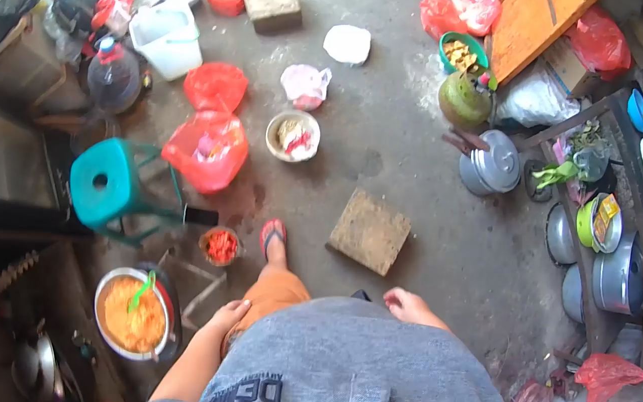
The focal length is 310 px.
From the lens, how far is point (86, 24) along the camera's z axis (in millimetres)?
1024

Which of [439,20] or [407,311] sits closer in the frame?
[407,311]

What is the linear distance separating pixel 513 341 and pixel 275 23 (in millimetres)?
2139

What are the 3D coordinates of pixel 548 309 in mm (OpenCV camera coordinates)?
(1391, 609, 1399)

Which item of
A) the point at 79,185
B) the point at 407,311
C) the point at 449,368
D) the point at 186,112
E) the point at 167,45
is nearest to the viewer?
the point at 449,368

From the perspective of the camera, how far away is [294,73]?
1329 millimetres

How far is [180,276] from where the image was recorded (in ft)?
3.621

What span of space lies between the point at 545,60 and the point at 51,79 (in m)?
2.306

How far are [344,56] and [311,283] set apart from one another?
1.107 meters

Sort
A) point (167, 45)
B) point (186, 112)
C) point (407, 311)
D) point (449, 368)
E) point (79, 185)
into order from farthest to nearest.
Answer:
point (186, 112), point (167, 45), point (79, 185), point (407, 311), point (449, 368)

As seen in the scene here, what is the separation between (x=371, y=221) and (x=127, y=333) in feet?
3.065

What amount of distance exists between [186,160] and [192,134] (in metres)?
0.174

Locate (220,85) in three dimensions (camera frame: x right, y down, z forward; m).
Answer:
(-0.436, -0.520, 1.262)

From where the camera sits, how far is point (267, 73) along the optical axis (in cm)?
140.5

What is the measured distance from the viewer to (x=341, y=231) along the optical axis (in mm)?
1177

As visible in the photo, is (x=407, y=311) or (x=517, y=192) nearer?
(x=407, y=311)

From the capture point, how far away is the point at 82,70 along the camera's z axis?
3.923ft

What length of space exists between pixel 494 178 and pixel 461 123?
11.61 inches

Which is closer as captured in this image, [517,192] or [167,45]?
[167,45]

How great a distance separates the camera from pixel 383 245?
118.3cm

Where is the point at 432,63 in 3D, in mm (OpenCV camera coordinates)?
(634, -747, 1504)

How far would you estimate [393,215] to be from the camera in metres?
1.215

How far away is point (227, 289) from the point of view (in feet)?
3.948
